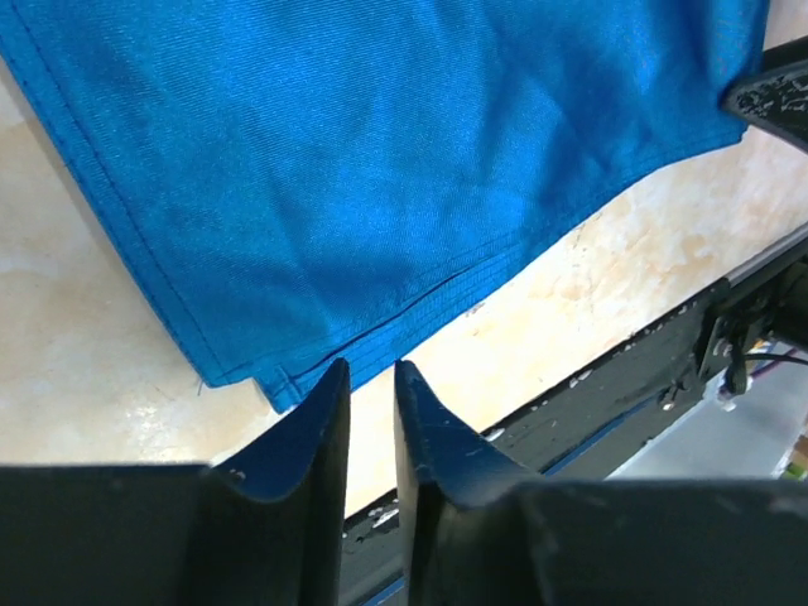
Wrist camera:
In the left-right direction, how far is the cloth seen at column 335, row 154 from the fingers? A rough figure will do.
The side offset from the fingertips to the cloth works out to 0.01 metres to the left.
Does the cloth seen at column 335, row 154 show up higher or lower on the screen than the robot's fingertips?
The cloth seen at column 335, row 154 is higher in the picture.
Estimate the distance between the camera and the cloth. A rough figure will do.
Judging by eye, the cloth is 0.15 metres from the camera.
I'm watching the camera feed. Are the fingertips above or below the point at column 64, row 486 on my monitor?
The fingertips appear above the point at column 64, row 486 in the shot.
